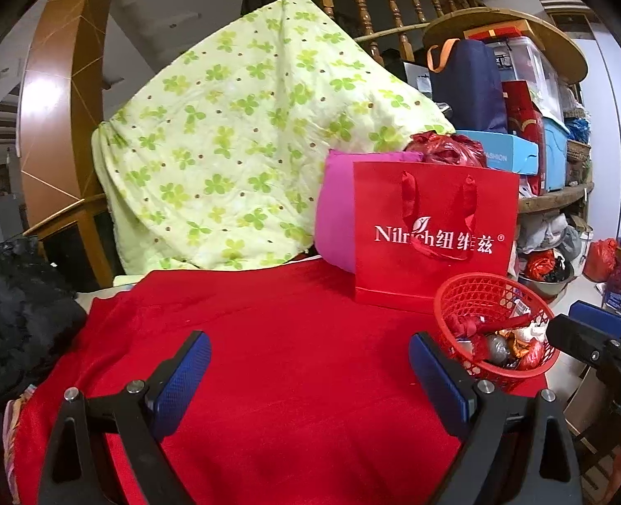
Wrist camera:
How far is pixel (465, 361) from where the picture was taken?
~26.2 cm
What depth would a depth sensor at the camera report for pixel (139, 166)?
~89.6 cm
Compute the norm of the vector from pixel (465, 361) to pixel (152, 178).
~120.7 cm
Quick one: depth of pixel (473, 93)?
~56.7 cm
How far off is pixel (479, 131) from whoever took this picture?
~58.9 cm
